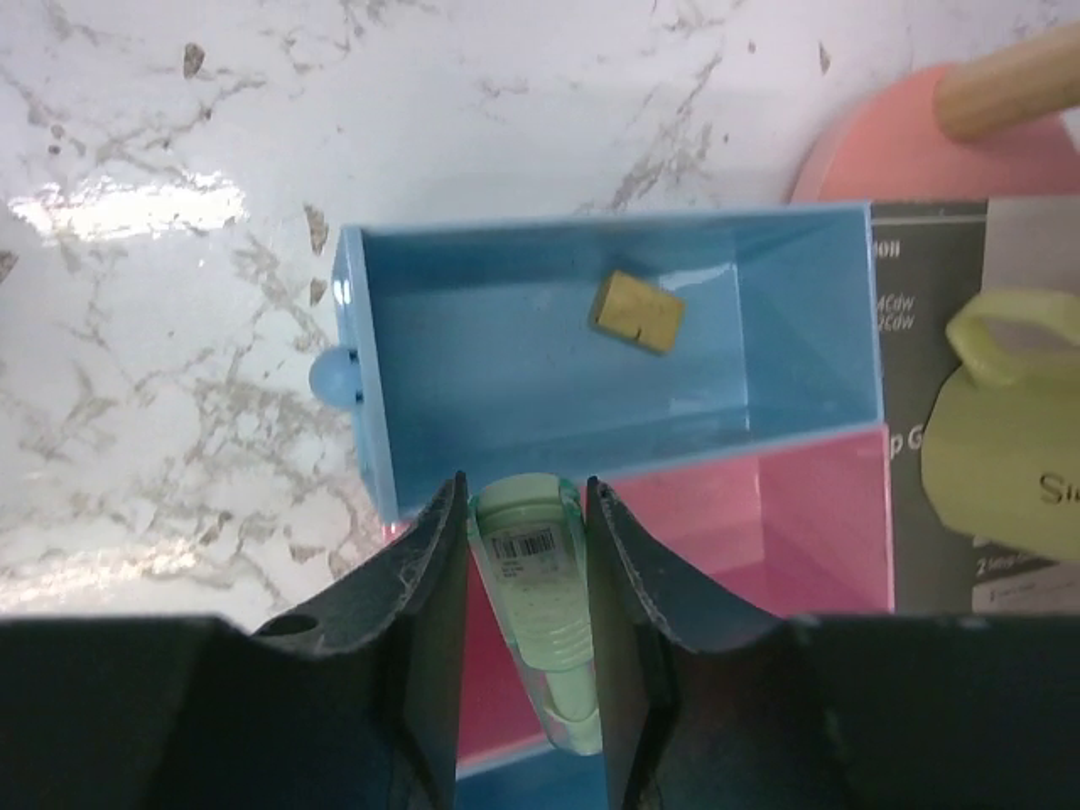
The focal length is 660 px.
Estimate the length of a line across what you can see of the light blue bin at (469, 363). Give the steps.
Physical size ≈ 18.0 cm
Opposite edges: (311, 377), (879, 352)
Size in pixels = √((879 - 311)² + (377 - 352)²) = 569 px
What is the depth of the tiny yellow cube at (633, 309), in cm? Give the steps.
Physical size ≈ 3.4 cm
Opposite edges: (597, 294), (678, 329)
Size in pixels = √((678 - 597)² + (329 - 294)²) = 88 px
Distance from the camera = focal length · physical size / size in pixels = 660 · 3.4 / 88 = 25.5 cm
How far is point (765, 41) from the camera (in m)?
0.274
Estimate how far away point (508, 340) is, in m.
0.248
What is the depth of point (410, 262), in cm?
20.5
